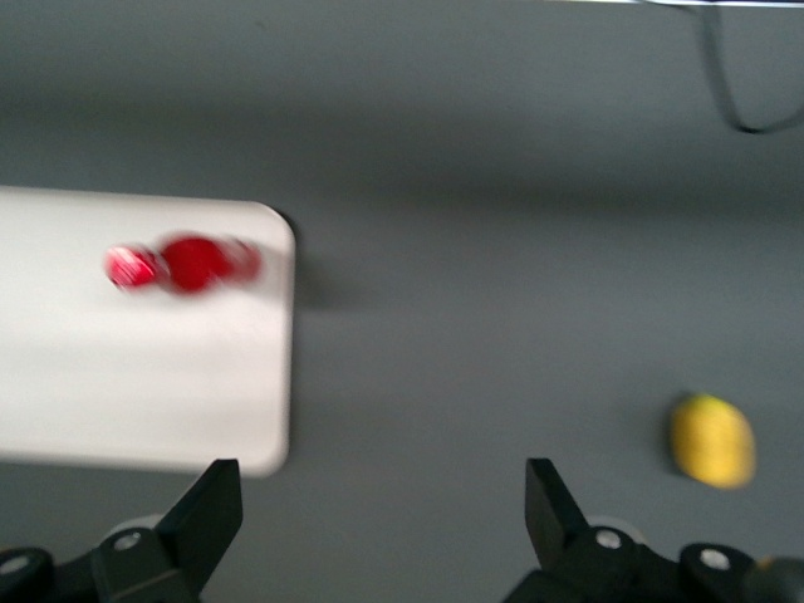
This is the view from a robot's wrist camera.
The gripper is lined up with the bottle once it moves 14.2 centimetres to the left and 5.6 centimetres up.
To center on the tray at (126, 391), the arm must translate left.
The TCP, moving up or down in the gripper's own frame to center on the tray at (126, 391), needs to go 7.9 centimetres down.
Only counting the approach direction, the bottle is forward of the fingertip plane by 18.7 centimetres.
